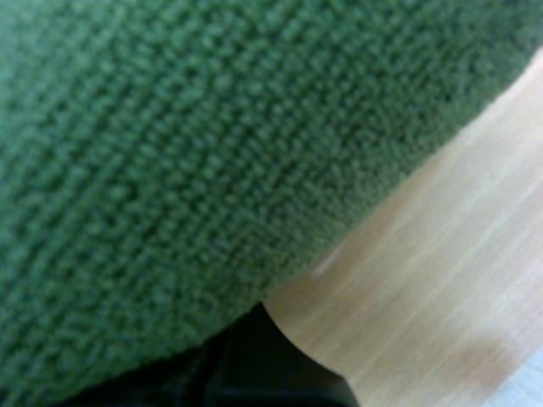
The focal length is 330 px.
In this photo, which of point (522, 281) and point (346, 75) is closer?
point (346, 75)

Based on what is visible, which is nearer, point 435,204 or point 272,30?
point 272,30

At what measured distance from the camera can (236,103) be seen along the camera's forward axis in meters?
0.043

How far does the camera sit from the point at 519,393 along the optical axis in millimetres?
95

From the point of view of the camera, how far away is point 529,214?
3.90 inches

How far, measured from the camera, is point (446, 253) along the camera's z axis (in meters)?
0.105

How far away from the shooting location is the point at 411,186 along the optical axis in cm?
11.1

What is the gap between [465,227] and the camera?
10.4 centimetres

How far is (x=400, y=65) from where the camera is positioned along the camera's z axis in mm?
46

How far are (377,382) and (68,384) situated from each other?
9.5cm

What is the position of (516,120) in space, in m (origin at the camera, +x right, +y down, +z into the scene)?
(0.076, -0.027, 0.103)

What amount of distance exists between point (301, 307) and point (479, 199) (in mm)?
69

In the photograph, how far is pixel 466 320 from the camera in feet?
0.333

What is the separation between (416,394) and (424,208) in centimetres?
6.0

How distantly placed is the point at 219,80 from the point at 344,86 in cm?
1.7

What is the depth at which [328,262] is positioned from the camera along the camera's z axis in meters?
0.117

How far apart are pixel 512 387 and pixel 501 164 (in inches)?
2.63

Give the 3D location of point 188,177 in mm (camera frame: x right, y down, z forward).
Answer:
(-11, -4, 44)

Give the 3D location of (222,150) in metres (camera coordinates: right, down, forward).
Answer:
(-0.007, -0.007, 0.044)
